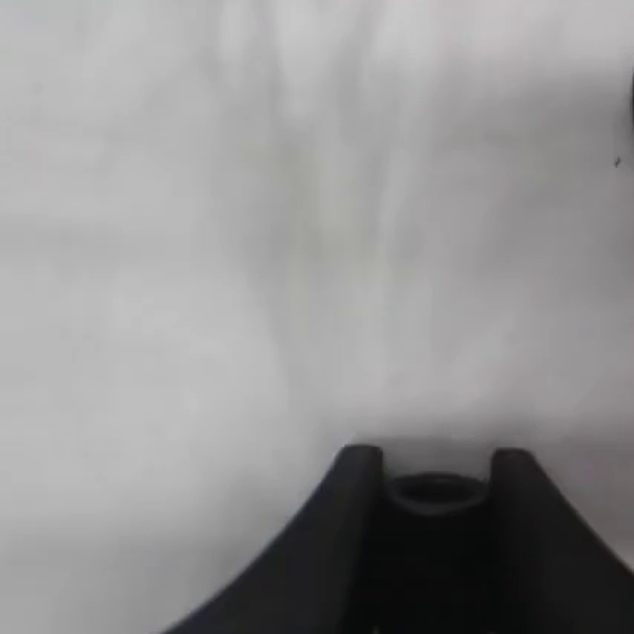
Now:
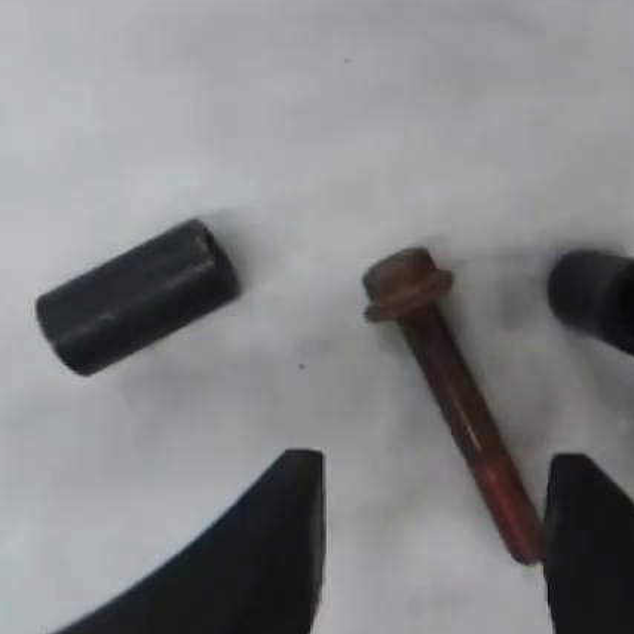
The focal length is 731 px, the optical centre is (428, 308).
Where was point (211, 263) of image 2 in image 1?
moved
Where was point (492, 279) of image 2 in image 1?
out of view
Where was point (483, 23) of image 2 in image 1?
out of view
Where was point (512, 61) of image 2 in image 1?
out of view
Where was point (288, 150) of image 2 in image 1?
out of view
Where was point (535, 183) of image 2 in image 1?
out of view
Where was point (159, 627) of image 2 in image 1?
on the gripper
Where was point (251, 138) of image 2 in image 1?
out of view
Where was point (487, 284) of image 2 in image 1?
out of view
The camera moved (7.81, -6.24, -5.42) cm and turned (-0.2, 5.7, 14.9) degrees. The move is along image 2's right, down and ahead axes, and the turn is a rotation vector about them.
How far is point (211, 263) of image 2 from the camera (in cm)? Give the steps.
Match in image 1: it moved, so can't triangulate
Estimated depth: about 14.3 cm
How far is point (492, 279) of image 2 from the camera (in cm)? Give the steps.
Match in image 1: out of view, so can't triangulate
Estimated depth: about 16.7 cm
